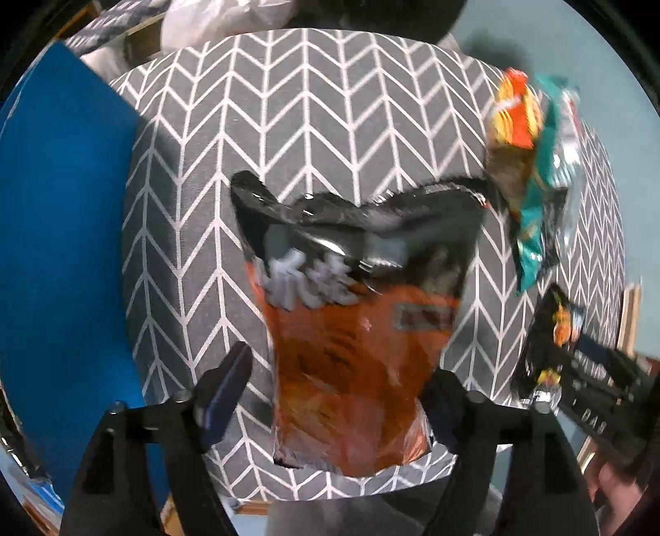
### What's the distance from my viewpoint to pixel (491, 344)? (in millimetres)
Estimated at 149 millimetres.

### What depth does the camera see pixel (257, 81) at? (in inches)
The depth is 4.8 inches.

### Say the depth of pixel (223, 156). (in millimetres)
Around 124 millimetres.

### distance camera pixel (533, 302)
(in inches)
It's about 6.0 inches away.

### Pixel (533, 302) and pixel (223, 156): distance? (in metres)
About 0.242 metres, straight-line.

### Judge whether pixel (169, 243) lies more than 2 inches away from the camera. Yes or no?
Yes

